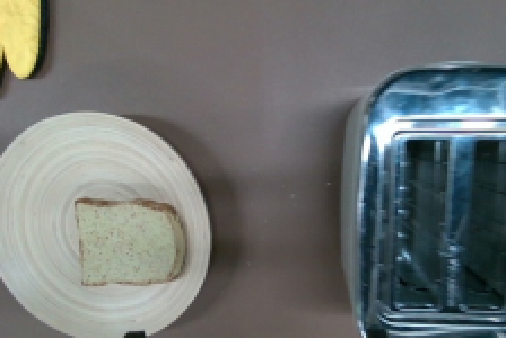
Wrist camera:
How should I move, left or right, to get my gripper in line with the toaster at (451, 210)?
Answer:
Right.
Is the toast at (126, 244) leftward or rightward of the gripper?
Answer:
Left.
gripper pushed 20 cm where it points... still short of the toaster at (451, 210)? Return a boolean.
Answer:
False
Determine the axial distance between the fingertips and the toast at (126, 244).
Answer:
Approx. 31.4 cm.
